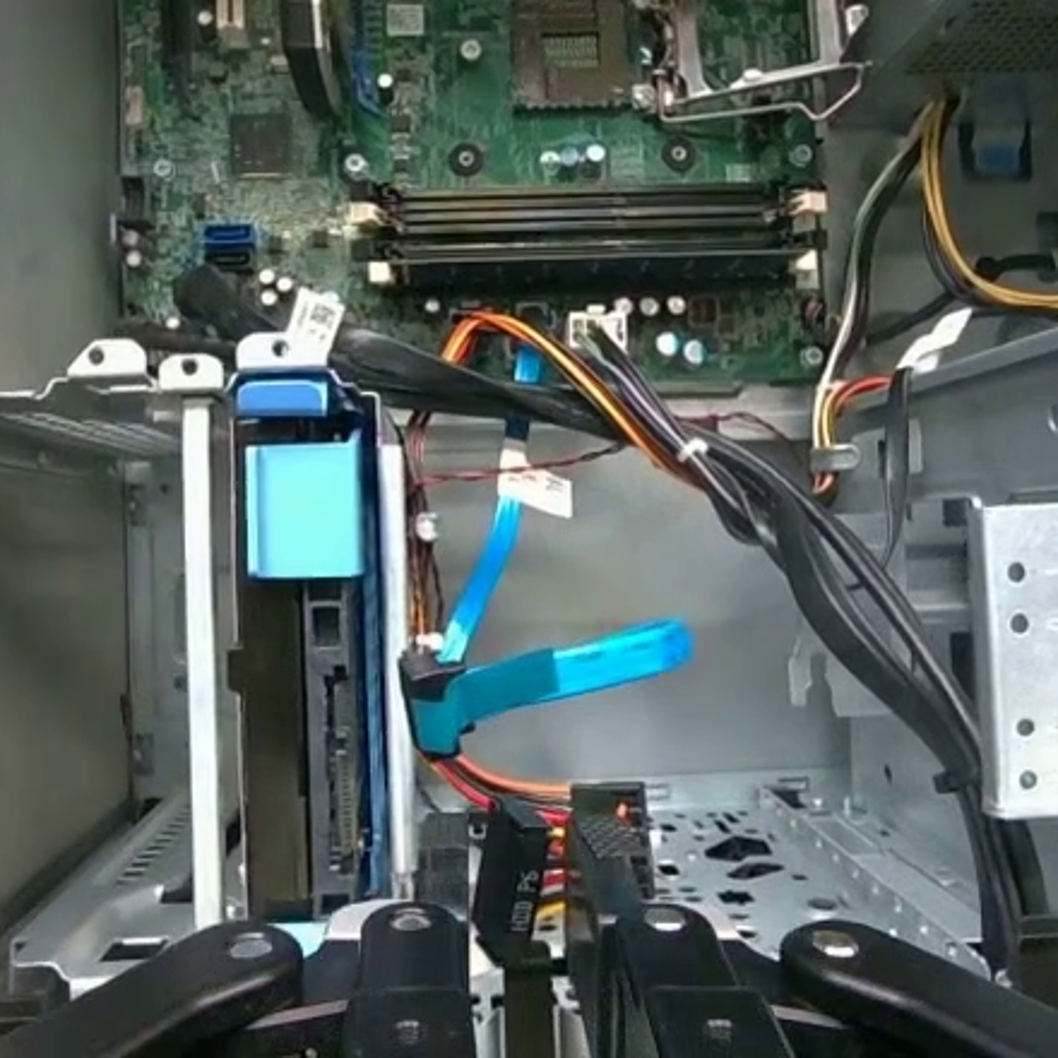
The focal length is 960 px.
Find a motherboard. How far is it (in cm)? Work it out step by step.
Location: (388, 102)
Edges: (123, 147), (816, 147)
Apparent size = 816 - 123 = 693 px
Actual size ~ 24.2 cm
Depth = focal length * actual size / apparent size = 960 * 24.2 / 693 = 33.5 cm
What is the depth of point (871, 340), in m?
0.34
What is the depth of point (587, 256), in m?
0.30
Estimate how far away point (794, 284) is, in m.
0.33
